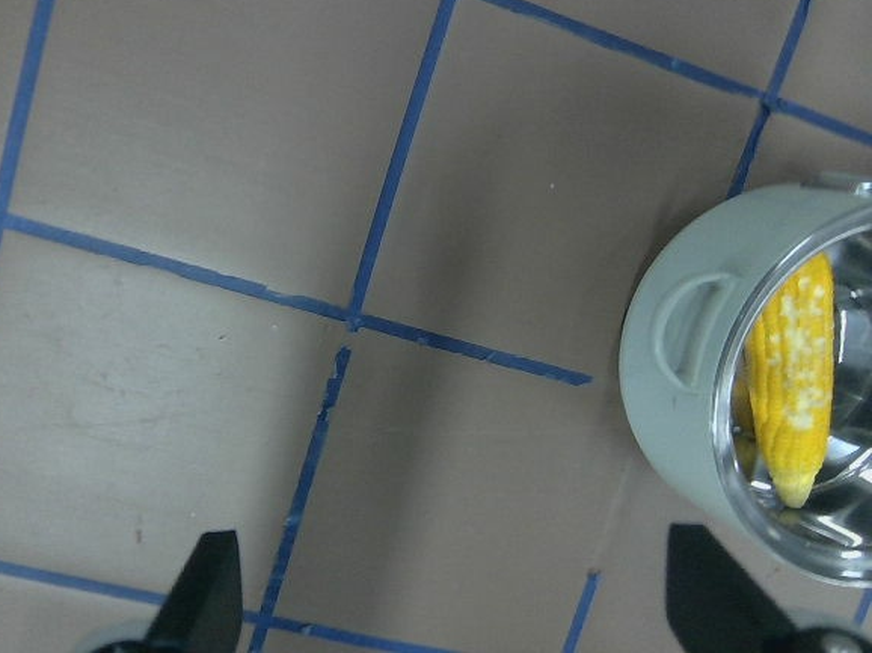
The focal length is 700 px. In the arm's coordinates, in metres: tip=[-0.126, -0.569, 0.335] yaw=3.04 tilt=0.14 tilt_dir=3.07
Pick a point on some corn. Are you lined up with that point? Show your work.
Corn: at (789, 359)
Going straight down, the gripper lands at: (348, 325)
Gap right in the picture ≈ 0.268 m
Gap up in the picture ≈ -0.019 m
Picture right, in the arm's axes = (cos(yaw), sin(yaw)) = (cos(3.04), sin(3.04)) = (-0.995, 0.101)
Picture up, in the arm's axes = (-sin(yaw), cos(yaw)) = (-0.101, -0.995)
Move = gap right · picture right + gap up · picture up = 0.268 · (-0.995, 0.101) + (-0.019) · (-0.101, -0.995) = (-0.265, 0.046) m
Goal = tip + move = (-0.126, -0.569) + (-0.265, 0.046) = (-0.391, -0.523) m
Distance to move = √((-0.265)² + 0.046²) = 0.269 m
Lined up (within 0.02 m)? 0.269 ≥ 0.02, so no
